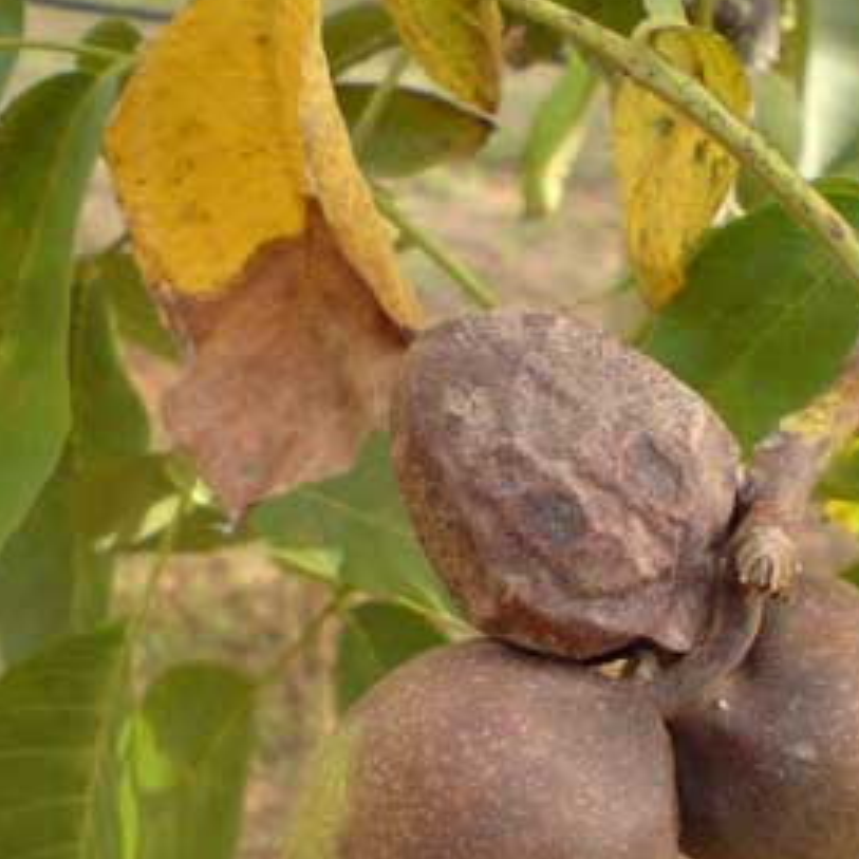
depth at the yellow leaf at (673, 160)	40.7 centimetres
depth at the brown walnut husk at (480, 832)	33.5 centimetres
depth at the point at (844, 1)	59.4 centimetres
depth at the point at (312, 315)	38.3 centimetres
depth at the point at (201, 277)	38.1 centimetres
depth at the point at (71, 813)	50.5 centimetres
